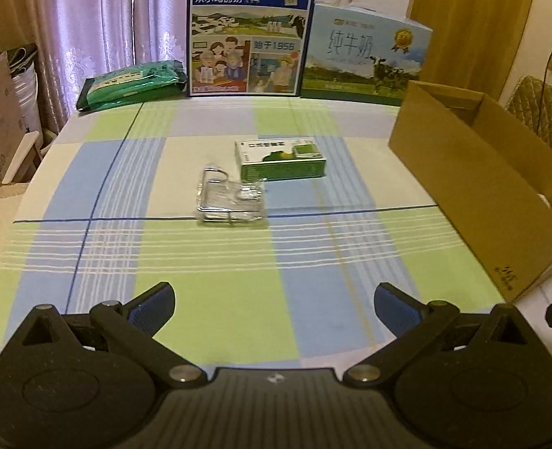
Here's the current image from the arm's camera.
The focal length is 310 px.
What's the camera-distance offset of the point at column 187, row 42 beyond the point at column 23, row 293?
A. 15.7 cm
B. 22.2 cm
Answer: B
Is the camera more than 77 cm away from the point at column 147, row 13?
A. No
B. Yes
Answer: B
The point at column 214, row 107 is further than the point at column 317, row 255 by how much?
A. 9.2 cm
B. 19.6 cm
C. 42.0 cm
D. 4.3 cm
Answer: B
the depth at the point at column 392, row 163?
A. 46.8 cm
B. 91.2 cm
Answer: A
